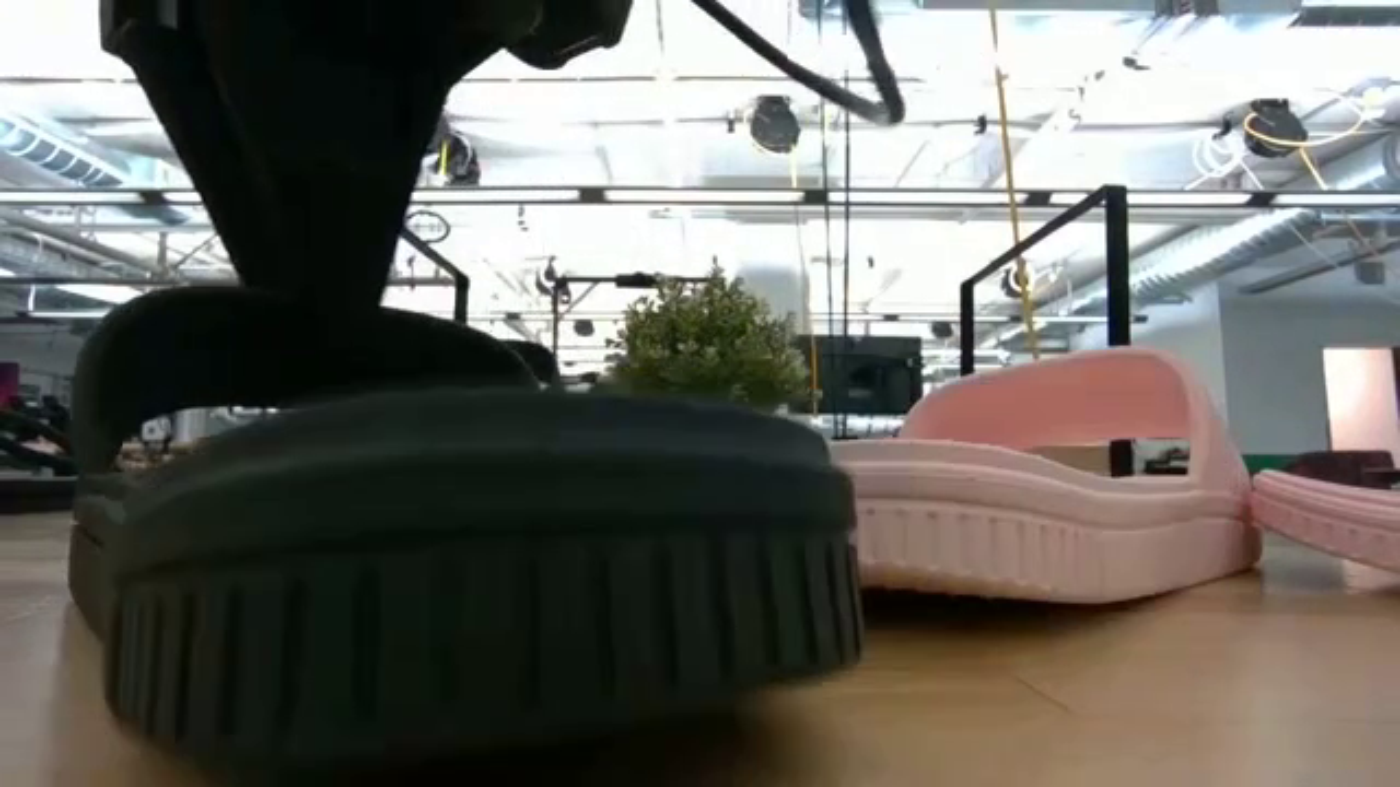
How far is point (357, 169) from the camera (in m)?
0.14
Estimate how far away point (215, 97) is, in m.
0.17
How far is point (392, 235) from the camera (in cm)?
15.2
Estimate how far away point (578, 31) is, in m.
0.20
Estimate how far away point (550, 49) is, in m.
0.22
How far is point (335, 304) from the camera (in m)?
0.15
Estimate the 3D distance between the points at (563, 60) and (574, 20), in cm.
2.0
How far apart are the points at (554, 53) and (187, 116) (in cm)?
10.0
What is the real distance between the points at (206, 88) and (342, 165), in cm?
5.9
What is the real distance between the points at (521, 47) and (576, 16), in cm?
3.1
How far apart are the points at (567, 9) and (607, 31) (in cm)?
1.2
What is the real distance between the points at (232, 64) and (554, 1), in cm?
9.4
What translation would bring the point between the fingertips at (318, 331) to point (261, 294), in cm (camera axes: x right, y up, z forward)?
-1.7, 1.0, 0.6
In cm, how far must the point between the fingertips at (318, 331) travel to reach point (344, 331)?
2.1
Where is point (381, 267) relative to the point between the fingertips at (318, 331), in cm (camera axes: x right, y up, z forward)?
2.2, 1.2, -1.6
